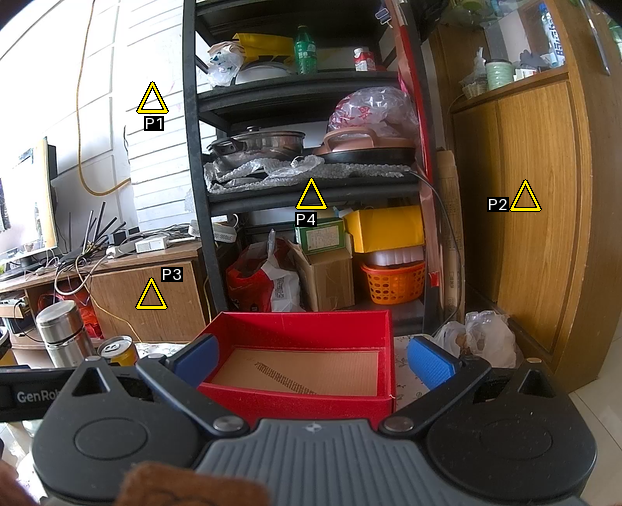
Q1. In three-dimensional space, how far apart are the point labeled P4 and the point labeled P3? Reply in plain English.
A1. 51.0 cm or so.

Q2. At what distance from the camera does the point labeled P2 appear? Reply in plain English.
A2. Around 55.3 cm.

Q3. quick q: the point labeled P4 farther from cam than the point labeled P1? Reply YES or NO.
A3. NO.

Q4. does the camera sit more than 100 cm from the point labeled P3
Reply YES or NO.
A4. NO.

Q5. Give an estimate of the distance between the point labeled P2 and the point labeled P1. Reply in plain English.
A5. approx 124.6 cm

